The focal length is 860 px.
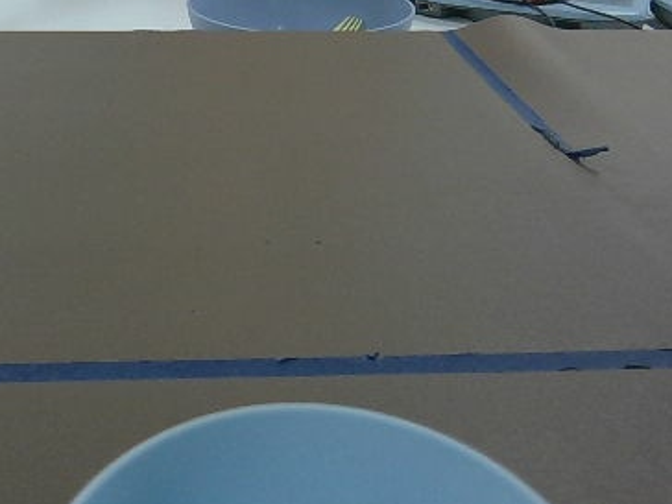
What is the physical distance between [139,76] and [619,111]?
0.962 ft

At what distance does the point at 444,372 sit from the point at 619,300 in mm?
89

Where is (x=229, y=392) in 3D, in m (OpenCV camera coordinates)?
(-0.034, 0.045, 0.280)

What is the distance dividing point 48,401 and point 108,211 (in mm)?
128

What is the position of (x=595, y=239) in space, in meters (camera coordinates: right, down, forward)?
(0.111, -0.006, 0.388)

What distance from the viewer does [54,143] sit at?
1.436ft

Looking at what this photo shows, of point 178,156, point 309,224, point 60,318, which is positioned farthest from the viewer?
point 178,156

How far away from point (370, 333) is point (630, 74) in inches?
14.14

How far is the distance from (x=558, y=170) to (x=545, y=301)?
0.414 ft

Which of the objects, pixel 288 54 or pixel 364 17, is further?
pixel 364 17

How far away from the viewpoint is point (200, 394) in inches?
10.94

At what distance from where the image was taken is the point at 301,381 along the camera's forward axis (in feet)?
0.944

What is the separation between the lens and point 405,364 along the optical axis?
30.0 centimetres

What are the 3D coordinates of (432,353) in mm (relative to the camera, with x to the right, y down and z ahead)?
(33, 35, 308)

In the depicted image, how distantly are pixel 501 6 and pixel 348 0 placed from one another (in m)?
0.299

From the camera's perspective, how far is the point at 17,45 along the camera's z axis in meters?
0.574

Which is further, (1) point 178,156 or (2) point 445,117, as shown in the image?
(2) point 445,117

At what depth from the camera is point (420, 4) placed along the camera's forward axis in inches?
42.50

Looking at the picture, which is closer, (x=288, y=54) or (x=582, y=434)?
(x=582, y=434)

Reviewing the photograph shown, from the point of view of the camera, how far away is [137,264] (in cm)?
34.1

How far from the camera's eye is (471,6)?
3.414ft

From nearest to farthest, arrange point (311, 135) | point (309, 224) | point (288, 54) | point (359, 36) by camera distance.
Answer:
point (309, 224) → point (311, 135) → point (288, 54) → point (359, 36)

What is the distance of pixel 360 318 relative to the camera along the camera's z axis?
322 mm
